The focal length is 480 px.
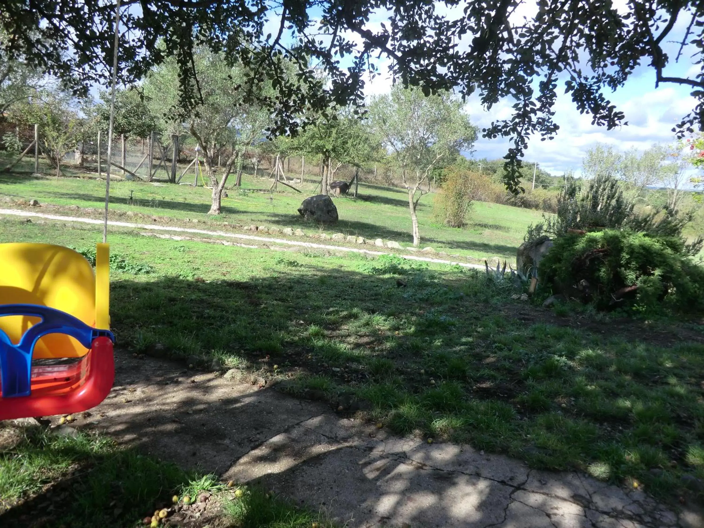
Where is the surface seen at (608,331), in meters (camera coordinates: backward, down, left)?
(-6.35, 0.90, -3.41)

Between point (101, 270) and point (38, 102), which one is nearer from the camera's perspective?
point (101, 270)

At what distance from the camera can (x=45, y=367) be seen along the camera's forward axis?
9.14 feet

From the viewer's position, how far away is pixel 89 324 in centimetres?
304

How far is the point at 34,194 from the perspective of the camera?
1730cm

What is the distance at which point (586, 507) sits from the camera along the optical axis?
2744mm

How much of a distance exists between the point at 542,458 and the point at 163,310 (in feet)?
14.8

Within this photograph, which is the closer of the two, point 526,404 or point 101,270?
point 101,270

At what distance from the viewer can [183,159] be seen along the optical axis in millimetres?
39500

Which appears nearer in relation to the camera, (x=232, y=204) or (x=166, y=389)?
(x=166, y=389)

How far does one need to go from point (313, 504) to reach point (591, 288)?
6451mm

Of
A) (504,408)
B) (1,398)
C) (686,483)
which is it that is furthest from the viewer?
(504,408)

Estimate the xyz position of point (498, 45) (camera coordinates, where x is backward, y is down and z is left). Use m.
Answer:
(-5.30, -2.43, -1.62)

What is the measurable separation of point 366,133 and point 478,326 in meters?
18.2

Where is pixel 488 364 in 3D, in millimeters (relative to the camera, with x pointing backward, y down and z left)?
(-4941, 1043, -1417)

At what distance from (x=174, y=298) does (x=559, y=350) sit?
489 cm

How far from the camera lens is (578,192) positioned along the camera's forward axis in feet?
37.6

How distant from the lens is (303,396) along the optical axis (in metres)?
3.99

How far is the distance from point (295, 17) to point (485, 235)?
2130 cm

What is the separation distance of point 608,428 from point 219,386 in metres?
3.12

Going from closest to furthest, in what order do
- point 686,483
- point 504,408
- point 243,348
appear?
point 686,483, point 504,408, point 243,348

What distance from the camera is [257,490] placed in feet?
8.68

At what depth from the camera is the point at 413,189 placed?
19578mm
